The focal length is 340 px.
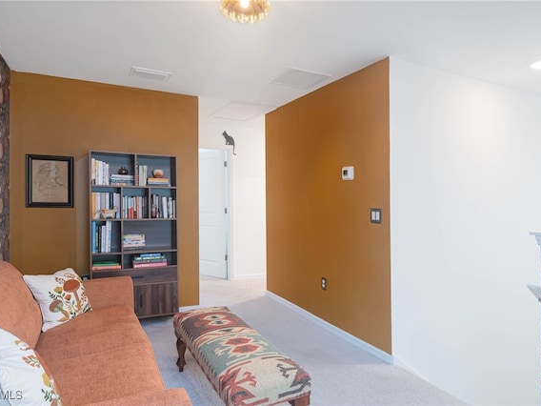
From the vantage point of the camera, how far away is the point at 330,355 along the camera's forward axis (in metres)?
2.85

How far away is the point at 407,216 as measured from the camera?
2.88m

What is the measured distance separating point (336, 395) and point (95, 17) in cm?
290

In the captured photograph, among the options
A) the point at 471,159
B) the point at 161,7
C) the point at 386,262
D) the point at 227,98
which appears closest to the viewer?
the point at 161,7

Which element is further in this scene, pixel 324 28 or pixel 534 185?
pixel 534 185

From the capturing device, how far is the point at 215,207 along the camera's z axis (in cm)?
575

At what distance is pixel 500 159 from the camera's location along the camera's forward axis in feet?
11.8

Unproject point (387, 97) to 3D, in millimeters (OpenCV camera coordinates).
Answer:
(947, -856, 2813)

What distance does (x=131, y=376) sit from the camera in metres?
1.56

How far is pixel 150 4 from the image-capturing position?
2045 mm

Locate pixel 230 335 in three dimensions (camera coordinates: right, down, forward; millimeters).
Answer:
(-238, 795, 2043)

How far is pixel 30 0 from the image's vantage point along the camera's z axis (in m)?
1.99

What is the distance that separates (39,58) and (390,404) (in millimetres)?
3688

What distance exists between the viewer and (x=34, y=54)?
273cm

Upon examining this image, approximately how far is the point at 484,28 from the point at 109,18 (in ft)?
8.27

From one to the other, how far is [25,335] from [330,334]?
2.54 m

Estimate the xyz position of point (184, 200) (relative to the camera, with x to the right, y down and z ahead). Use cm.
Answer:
(-96, -3, 379)

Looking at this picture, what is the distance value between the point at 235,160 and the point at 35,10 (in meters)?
3.65

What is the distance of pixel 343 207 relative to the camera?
10.9 ft

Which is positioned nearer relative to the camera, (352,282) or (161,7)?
(161,7)

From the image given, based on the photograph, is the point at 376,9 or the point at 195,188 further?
the point at 195,188

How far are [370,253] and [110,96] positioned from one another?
296 cm

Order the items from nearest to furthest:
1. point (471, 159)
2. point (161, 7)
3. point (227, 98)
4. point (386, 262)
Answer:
point (161, 7) < point (386, 262) < point (471, 159) < point (227, 98)
